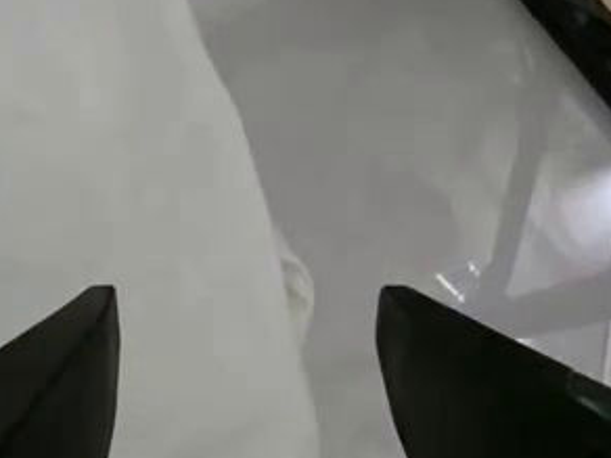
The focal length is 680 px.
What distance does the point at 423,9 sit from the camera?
0.44 m

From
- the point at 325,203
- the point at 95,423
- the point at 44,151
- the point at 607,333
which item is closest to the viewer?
the point at 95,423

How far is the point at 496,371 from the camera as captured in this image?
0.08 meters

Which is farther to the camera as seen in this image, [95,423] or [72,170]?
[72,170]

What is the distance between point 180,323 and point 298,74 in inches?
5.99

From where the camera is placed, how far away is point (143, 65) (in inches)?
10.79

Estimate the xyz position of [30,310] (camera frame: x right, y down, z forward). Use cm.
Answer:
(-8.9, 2.7, 20.8)

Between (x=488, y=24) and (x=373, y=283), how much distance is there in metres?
0.25

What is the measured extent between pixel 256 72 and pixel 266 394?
14.9cm

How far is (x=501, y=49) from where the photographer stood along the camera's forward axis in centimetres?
48.8

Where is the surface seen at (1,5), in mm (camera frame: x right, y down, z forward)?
(-115, -85, 237)

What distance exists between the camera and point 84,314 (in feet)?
0.30

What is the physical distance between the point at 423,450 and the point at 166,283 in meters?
0.17

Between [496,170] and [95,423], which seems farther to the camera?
[496,170]

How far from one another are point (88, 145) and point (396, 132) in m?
0.18

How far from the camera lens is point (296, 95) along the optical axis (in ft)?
1.09

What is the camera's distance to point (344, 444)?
0.28 metres

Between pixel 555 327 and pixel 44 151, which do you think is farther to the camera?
pixel 555 327

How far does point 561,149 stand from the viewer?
1.605ft

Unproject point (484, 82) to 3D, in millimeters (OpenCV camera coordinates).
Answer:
(112, -94, 457)

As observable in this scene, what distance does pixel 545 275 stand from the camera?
421mm

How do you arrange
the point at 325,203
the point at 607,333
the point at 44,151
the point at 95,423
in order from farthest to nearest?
the point at 607,333, the point at 325,203, the point at 44,151, the point at 95,423
